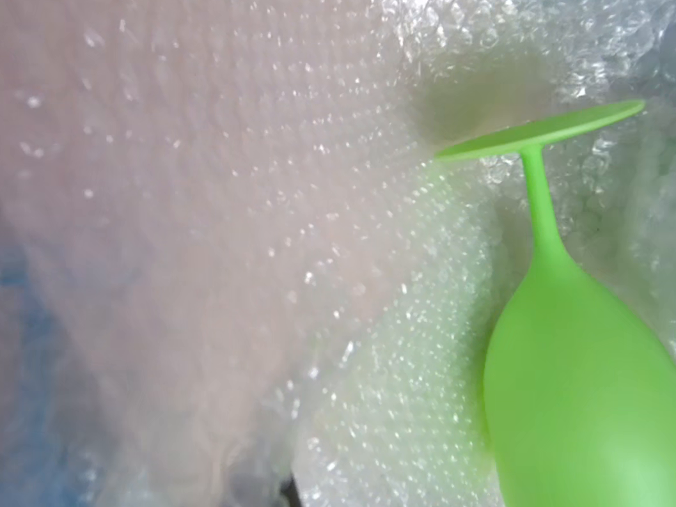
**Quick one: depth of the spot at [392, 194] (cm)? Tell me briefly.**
The depth of the spot at [392, 194] is 17.1 cm.

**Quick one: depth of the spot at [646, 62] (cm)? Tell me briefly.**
The depth of the spot at [646, 62] is 21.6 cm.

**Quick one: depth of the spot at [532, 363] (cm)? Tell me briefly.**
The depth of the spot at [532, 363] is 19.0 cm.

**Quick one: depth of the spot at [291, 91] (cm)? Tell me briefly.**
The depth of the spot at [291, 91] is 13.5 cm.

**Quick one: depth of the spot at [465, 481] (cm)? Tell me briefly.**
The depth of the spot at [465, 481] is 23.2 cm.

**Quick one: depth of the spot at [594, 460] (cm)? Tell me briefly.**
The depth of the spot at [594, 460] is 18.3 cm.

